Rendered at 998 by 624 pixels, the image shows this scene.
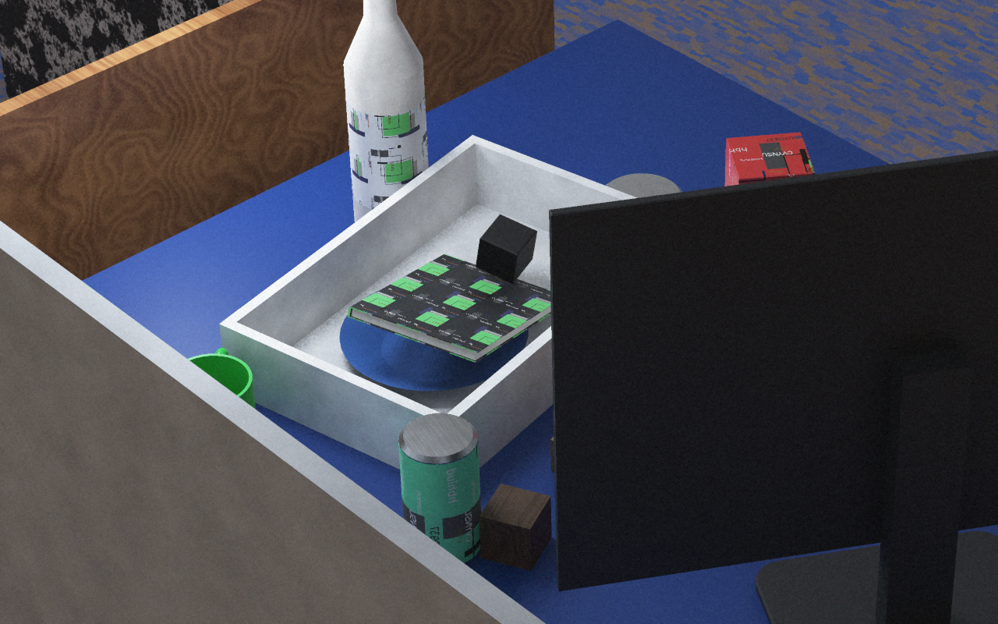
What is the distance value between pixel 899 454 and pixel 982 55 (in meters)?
2.605

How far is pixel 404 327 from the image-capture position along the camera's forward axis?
8.309 ft

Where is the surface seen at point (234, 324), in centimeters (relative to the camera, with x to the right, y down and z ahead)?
(-23.9, 1.1, 255.9)

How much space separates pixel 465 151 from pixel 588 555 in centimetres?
67.3

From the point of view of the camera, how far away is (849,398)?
7.128ft

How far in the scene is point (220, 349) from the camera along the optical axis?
8.331 feet

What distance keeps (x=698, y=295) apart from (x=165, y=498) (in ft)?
1.370

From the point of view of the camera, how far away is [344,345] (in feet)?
8.584

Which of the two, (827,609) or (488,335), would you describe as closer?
(827,609)

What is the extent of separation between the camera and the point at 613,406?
2132 millimetres

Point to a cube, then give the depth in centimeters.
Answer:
(506, 249), 264.7 centimeters

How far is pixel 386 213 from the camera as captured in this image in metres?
2.703

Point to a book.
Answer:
(455, 308)

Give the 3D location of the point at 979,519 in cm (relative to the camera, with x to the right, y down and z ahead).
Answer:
(38.6, 16.7, 227.4)

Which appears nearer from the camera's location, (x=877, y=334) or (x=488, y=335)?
(x=877, y=334)

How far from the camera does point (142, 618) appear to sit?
219.2 centimetres

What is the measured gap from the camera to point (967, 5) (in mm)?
4817

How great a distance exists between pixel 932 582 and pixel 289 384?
619mm

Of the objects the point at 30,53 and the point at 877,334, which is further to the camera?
the point at 30,53
